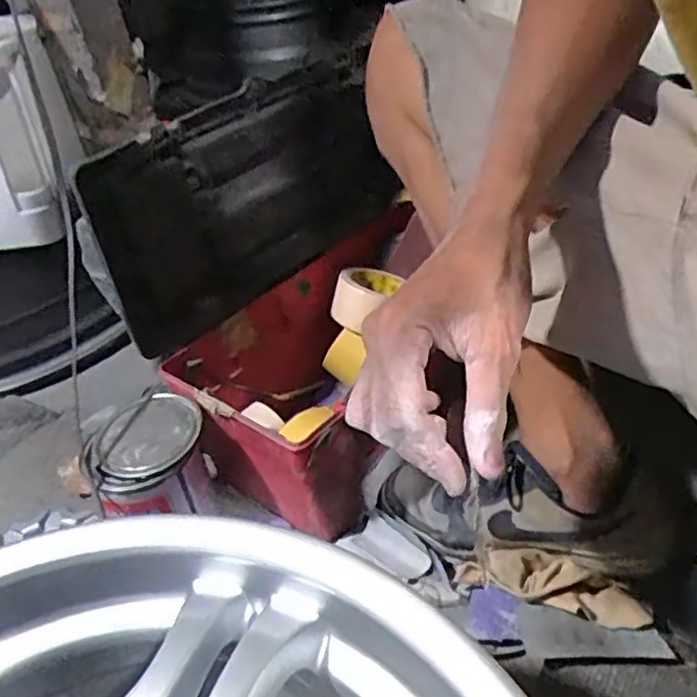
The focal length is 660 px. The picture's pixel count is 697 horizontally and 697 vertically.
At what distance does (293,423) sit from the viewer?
0.670 meters

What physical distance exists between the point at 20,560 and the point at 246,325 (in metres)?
0.357

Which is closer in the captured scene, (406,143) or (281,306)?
(406,143)

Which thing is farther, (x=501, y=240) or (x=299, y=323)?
(x=299, y=323)

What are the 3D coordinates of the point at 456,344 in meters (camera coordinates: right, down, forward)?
(0.055, -0.002, 0.339)

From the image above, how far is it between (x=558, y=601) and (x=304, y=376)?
369 mm

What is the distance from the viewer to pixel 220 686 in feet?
1.049

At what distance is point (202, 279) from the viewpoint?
0.666 meters

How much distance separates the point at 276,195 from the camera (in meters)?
0.715

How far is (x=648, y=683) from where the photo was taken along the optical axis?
1.656 feet

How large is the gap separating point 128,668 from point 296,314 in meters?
0.421

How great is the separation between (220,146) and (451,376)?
39.4 centimetres

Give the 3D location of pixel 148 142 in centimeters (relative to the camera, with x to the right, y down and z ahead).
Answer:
(-17.5, -18.1, 58.1)

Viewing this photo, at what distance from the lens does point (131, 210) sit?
1.928 feet

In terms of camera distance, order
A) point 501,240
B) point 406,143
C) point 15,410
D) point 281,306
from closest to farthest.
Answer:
point 501,240 → point 406,143 → point 281,306 → point 15,410

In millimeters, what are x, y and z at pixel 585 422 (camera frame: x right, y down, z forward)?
(196, 61, 548)

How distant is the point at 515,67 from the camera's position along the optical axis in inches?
15.81

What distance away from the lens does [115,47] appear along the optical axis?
562 millimetres

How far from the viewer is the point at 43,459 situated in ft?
2.528

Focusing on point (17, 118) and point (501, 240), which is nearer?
point (501, 240)

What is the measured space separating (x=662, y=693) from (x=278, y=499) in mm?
357

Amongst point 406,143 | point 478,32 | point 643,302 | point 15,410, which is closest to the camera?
point 643,302

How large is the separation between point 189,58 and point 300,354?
2.977 feet
